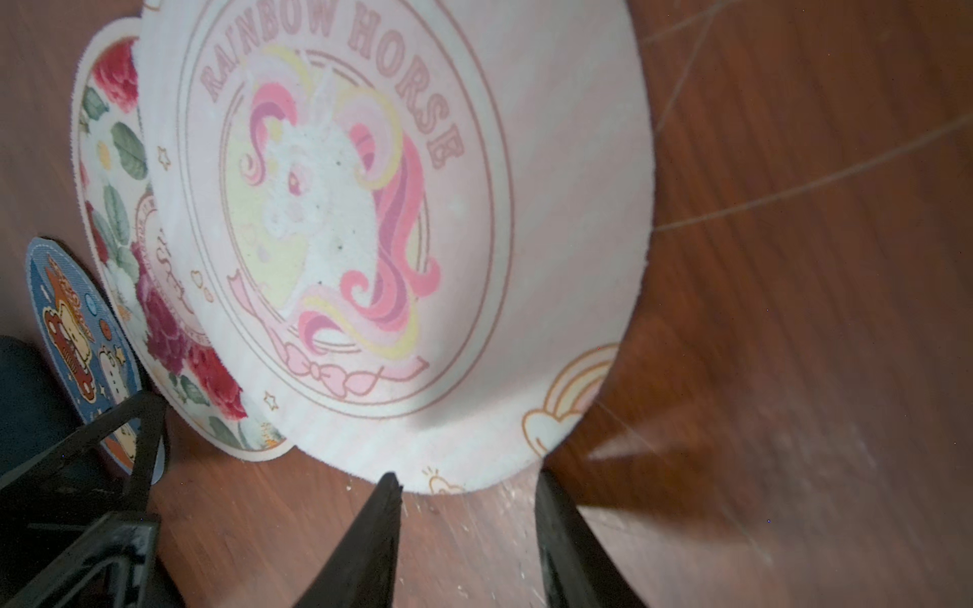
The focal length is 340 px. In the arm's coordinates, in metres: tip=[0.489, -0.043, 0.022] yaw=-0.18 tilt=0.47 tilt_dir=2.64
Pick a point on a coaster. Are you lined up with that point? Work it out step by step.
Coaster: at (116, 199)
Going straight down, the gripper lands at: (484, 475)
Offset right in the image: about -0.188 m
Offset up in the image: about 0.068 m
Image right, in the arm's axes = (cos(yaw), sin(yaw)) = (cos(-0.18), sin(-0.18)) = (0.984, -0.179)
Image up, in the arm's axes = (-sin(yaw), cos(yaw)) = (0.179, 0.984)
Move = offset right * image right + offset up * image up = -0.188 * (0.984, -0.179) + 0.068 * (0.179, 0.984) = (-0.173, 0.101) m
Target = tip + move = (0.489, -0.043) + (-0.173, 0.101) = (0.316, 0.058) m
Length of the move = sqrt((-0.173)^2 + 0.101^2) = 0.200 m
Lined up (within 0.02 m)? 0.200 >= 0.02, so no
